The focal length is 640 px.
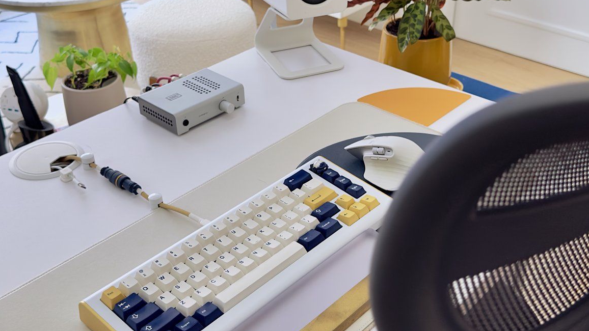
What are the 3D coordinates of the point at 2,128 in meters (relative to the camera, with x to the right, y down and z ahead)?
(-0.61, -0.08, 1.35)

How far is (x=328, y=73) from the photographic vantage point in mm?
1085

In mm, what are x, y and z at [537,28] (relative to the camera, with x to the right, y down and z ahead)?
(989, -558, 2575)

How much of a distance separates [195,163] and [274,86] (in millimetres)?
244

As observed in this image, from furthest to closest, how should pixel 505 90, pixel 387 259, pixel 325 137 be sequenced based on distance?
pixel 505 90 → pixel 325 137 → pixel 387 259

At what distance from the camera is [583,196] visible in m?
0.23

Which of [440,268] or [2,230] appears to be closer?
[440,268]

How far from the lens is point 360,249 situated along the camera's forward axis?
68cm

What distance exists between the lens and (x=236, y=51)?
7.09 feet

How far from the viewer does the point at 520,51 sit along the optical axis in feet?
8.78

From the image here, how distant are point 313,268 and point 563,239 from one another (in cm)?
42

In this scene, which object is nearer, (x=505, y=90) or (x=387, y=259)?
(x=387, y=259)

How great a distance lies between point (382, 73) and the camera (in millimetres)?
1083

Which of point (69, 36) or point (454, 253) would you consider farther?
point (69, 36)

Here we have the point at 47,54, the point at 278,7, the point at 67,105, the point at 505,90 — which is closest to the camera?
the point at 278,7

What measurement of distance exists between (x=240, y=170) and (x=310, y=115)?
17 cm

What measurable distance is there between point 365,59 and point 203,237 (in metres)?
0.58

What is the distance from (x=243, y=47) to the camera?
217 cm

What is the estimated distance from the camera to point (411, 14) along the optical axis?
113 cm

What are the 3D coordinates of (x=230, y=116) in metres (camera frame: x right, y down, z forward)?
(-0.10, -0.07, 0.97)

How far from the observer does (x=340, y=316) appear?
0.62 metres

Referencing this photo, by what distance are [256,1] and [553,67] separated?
4.99 ft

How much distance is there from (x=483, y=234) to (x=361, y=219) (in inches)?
19.5
